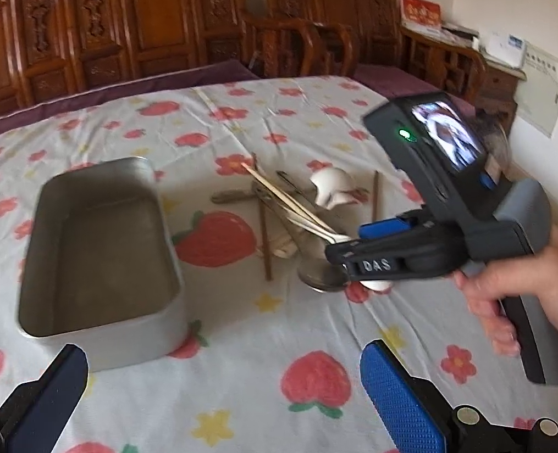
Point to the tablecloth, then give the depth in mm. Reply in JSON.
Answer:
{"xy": [224, 426], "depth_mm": 188}

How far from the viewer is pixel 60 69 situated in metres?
0.988

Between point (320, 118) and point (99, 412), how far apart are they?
538 millimetres

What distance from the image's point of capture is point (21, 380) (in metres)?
0.182

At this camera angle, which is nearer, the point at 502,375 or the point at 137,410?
the point at 137,410

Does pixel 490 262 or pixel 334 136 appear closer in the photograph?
pixel 490 262

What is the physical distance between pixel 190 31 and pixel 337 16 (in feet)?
2.211

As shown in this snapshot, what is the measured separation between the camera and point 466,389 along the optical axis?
0.217 metres

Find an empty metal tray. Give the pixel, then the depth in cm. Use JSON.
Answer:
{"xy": [103, 256], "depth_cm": 28.9}

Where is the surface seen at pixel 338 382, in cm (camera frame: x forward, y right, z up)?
(22.0, 4.6, -10.9)

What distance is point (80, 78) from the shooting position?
1.041 meters

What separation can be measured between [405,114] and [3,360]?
0.338 meters

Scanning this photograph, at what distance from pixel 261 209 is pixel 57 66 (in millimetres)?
1173

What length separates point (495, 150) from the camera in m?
1.537

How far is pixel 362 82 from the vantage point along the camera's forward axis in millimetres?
1085

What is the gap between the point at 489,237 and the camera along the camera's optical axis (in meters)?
0.152

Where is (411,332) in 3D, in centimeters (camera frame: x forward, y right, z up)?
(25.7, 11.3, -8.5)

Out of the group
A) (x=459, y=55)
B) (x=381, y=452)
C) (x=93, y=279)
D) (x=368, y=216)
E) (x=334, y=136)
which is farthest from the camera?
(x=459, y=55)

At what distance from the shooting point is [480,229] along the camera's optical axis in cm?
15.6
